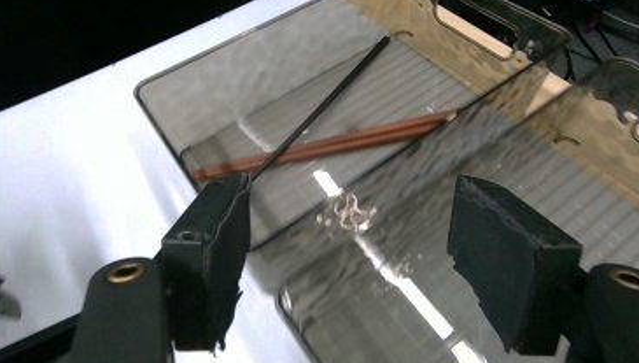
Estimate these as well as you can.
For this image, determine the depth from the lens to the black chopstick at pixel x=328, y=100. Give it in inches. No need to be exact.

approximately 13 inches

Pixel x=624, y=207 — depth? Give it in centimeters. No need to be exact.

approximately 26 centimeters

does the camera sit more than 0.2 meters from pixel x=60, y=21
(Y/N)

Y

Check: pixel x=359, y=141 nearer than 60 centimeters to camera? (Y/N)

Y

